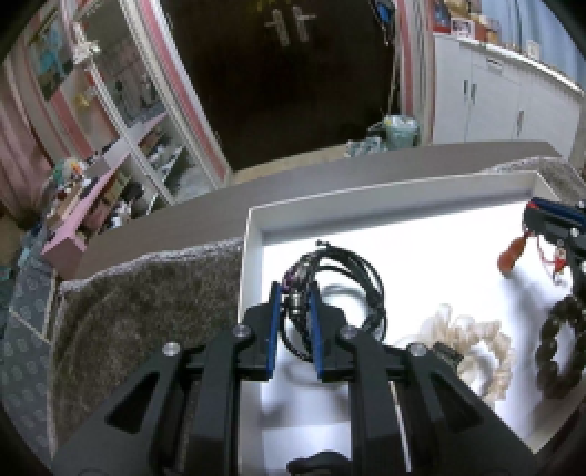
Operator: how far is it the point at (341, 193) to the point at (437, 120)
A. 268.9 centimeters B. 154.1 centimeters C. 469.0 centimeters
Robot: B
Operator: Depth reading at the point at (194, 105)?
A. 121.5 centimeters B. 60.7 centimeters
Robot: A
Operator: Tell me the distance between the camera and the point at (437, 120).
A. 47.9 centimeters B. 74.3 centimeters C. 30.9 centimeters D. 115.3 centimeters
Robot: D
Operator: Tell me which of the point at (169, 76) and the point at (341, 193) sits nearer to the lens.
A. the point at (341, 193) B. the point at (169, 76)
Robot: A
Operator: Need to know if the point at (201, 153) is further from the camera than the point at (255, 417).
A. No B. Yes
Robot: B
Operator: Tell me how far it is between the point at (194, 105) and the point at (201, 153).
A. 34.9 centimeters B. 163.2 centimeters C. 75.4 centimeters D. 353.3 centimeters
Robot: A
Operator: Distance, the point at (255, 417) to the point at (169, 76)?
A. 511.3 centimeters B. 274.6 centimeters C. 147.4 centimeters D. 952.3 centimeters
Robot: C
